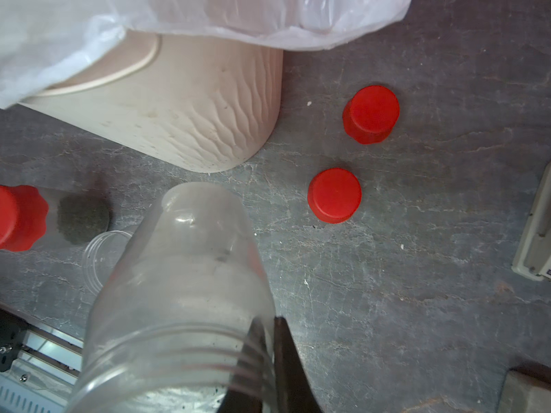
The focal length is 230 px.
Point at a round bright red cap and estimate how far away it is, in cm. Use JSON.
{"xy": [334, 190], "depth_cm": 30.4}
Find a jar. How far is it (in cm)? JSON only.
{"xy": [15, 218], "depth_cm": 23.9}
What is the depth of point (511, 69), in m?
0.322
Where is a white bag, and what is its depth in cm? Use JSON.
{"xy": [13, 46], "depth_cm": 8.2}
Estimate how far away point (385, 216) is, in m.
0.323
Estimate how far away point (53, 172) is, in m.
0.387
